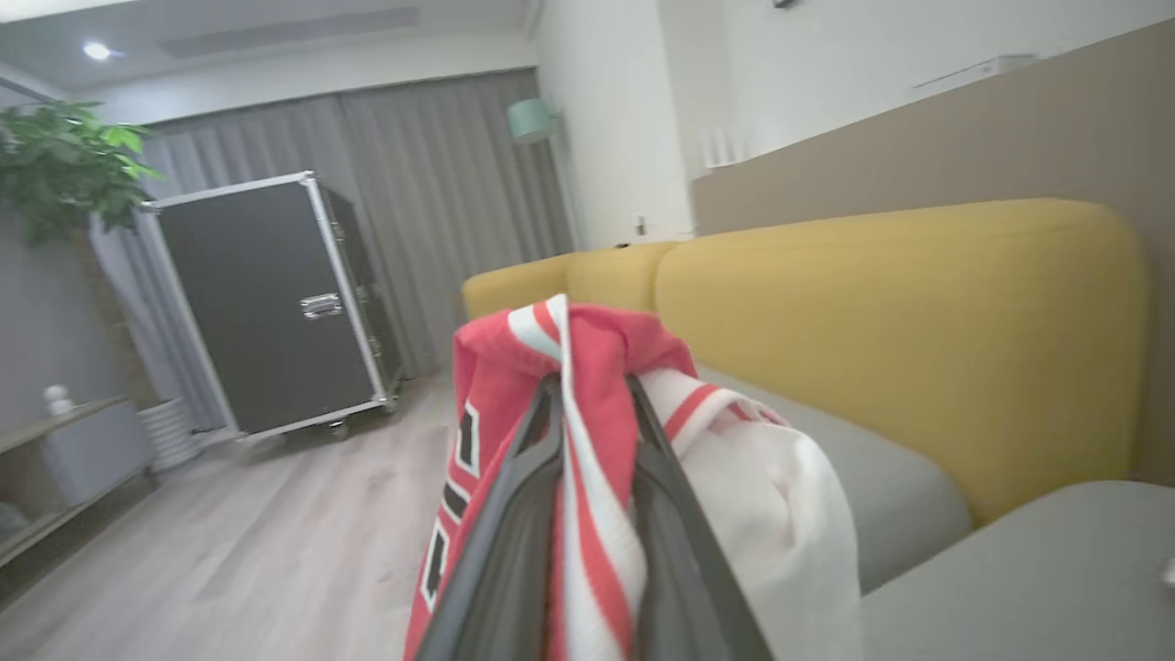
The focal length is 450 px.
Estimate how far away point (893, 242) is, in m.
0.732
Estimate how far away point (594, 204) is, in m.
2.933
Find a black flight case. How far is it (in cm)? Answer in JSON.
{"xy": [275, 304], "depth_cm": 211.7}
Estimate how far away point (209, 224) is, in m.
1.976
